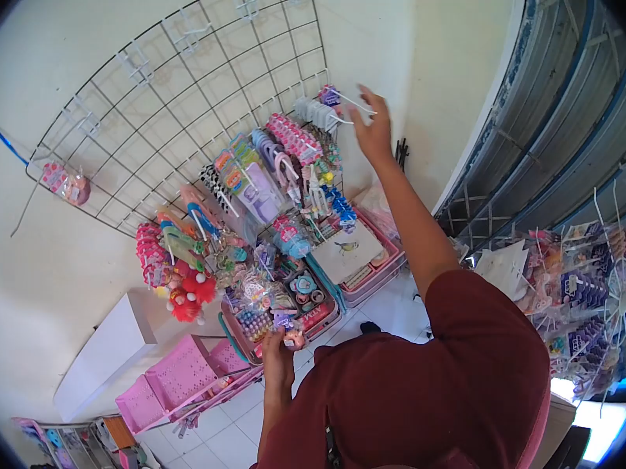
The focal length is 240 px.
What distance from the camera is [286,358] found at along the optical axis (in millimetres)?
435

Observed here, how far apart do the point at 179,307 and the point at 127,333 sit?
0.223m

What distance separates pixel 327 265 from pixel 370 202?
0.881 ft

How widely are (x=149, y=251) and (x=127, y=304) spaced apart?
0.803 ft

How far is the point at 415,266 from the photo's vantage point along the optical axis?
407 mm

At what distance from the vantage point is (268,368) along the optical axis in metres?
0.404

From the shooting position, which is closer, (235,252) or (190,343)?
(235,252)

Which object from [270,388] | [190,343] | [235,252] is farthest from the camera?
[190,343]

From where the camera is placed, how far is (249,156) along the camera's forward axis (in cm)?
38.4

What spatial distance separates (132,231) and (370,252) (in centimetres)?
69.9

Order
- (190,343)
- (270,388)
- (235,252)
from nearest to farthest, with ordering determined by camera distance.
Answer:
(270,388) < (235,252) < (190,343)

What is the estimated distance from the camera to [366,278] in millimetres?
801

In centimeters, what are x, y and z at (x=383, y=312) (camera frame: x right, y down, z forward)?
(43.5, 48.1, 139.8)

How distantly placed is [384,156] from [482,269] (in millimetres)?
358

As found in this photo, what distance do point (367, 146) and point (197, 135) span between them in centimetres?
30.6

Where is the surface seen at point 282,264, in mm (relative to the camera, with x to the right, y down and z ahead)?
(-101, 100, 792)

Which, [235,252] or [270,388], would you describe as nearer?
[270,388]

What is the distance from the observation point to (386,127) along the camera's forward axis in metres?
0.417

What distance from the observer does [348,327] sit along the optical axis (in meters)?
1.343

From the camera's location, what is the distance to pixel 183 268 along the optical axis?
0.427 m

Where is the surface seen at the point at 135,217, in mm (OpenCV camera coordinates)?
(-339, -31, 368)

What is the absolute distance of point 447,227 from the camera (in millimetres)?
1224

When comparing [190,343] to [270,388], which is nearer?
[270,388]
